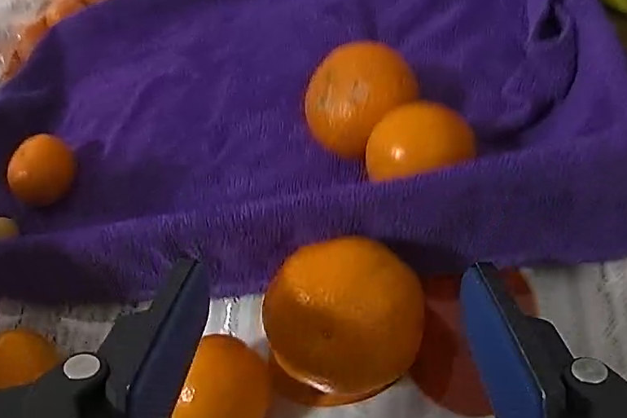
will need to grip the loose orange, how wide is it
4.2 cm
